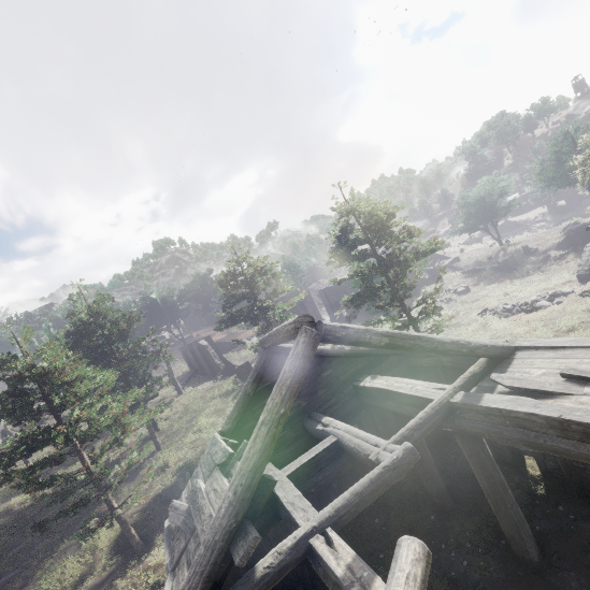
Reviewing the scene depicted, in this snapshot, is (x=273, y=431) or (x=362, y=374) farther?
(x=362, y=374)

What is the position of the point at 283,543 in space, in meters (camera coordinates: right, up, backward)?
(-0.19, -4.14, -5.60)

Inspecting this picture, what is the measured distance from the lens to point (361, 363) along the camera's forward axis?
11919mm

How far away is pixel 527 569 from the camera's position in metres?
7.53

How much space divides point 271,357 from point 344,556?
257 inches

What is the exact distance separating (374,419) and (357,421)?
0.80 m

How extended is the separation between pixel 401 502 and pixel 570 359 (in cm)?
724

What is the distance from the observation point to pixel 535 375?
677 centimetres

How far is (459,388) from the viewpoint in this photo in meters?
7.69

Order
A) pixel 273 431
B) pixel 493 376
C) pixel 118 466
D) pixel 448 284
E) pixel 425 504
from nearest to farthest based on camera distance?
pixel 273 431
pixel 493 376
pixel 425 504
pixel 118 466
pixel 448 284

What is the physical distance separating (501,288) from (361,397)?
26.5 metres

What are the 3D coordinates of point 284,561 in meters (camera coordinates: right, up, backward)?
(-0.17, -4.28, -5.38)

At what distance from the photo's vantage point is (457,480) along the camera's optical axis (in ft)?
34.9

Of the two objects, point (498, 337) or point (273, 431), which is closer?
point (273, 431)

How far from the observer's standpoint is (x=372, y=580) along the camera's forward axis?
13.9ft

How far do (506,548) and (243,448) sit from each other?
7100 millimetres

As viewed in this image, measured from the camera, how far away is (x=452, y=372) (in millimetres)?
10586

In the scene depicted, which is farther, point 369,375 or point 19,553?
point 19,553

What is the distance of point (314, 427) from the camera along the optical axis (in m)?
9.72

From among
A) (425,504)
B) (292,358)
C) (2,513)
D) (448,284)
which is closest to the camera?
(292,358)

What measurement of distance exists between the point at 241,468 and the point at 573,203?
88453mm

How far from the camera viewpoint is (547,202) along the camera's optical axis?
71654mm

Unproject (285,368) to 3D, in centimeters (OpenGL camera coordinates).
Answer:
(-17, -134, -622)
